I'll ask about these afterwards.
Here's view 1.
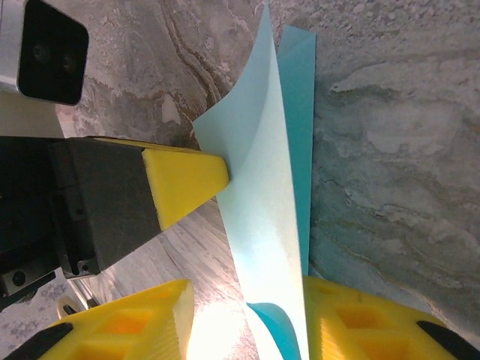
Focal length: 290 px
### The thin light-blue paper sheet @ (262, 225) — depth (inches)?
5.3

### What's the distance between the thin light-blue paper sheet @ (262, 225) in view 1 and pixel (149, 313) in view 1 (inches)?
2.9

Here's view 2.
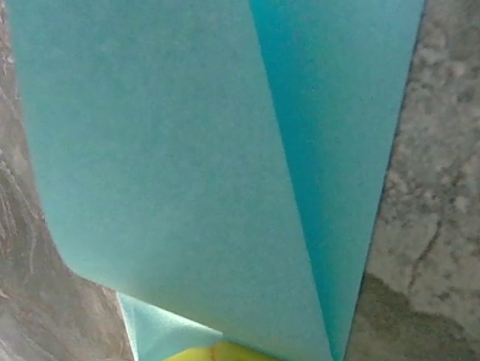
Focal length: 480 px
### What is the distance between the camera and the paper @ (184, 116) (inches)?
2.8

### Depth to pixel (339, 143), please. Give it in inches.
2.5

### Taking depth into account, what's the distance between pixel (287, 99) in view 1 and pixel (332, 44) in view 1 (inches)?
1.0

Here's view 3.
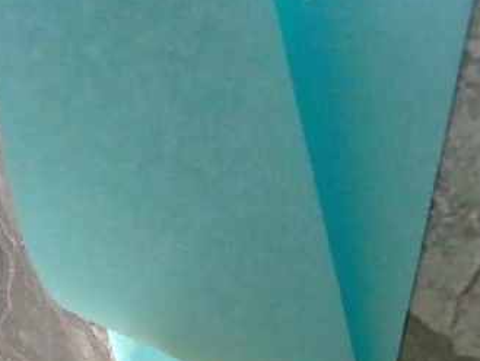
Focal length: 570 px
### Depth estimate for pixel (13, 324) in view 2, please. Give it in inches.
6.9

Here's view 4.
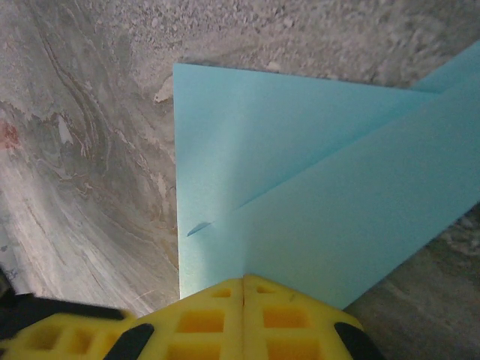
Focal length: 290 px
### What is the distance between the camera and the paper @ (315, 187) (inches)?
2.6

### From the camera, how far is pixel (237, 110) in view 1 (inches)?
5.2

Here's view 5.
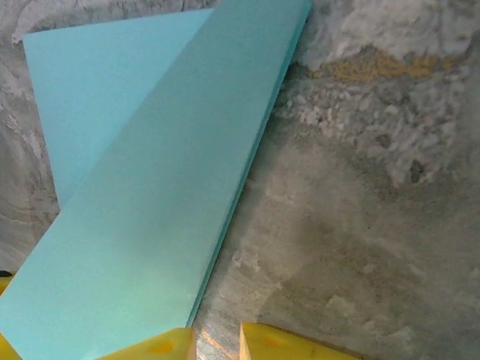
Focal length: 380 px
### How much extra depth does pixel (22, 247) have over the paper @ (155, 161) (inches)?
2.9

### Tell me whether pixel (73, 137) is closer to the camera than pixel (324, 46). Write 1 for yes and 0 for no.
0

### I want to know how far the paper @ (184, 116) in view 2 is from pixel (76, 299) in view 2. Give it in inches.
3.3

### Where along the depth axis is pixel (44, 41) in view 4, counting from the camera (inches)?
6.3

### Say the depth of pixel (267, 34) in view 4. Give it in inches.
2.6

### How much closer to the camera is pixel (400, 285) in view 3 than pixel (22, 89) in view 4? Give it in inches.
6.1

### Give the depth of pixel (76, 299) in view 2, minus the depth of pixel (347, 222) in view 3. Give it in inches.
2.5

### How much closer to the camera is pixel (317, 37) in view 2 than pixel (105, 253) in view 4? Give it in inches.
5.0

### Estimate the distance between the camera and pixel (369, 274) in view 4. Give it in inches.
2.5

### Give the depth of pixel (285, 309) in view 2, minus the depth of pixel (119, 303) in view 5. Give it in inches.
-0.9

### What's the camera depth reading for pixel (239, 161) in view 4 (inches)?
3.2

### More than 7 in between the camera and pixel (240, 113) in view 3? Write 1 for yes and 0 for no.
0

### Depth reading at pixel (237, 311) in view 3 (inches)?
3.2

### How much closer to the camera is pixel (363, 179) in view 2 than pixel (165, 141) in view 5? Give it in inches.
0.8

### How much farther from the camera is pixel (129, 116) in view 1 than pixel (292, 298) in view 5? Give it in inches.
5.6

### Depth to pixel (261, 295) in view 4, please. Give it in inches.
3.0

